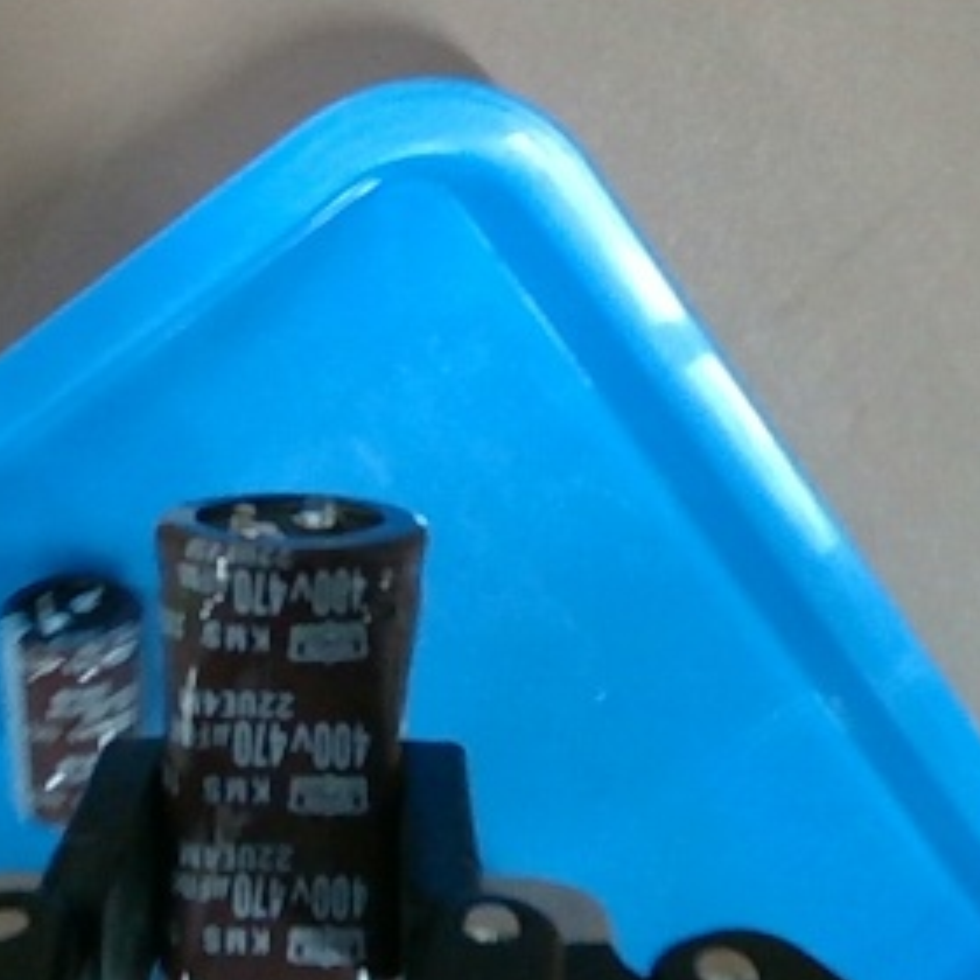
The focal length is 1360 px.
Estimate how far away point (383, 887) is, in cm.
14.1
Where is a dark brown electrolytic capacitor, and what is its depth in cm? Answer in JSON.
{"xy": [288, 708], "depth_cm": 14.0}
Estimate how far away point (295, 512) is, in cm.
15.8
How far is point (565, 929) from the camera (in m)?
0.126
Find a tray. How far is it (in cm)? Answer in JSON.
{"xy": [705, 659], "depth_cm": 32.0}
